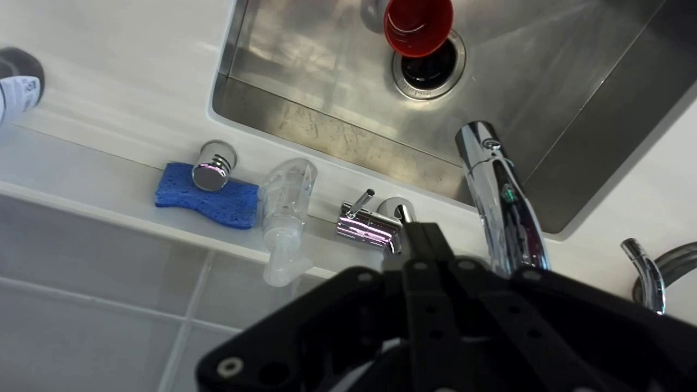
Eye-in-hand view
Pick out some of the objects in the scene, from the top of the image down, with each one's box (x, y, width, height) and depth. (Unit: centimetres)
- stainless steel sink: [213, 0, 484, 232], 67.2 cm
- red cup: [383, 0, 71, 58], 55.0 cm
- dark bottle: [0, 47, 45, 79], 40.4 cm
- clear plastic soap bottle: [260, 158, 57, 128], 47.2 cm
- blue sponge: [155, 163, 104, 66], 48.3 cm
- chrome faucet handle: [346, 188, 29, 31], 43.9 cm
- chrome faucet: [336, 189, 79, 66], 50.5 cm
- chrome faucet handle: [621, 238, 45, 77], 37.4 cm

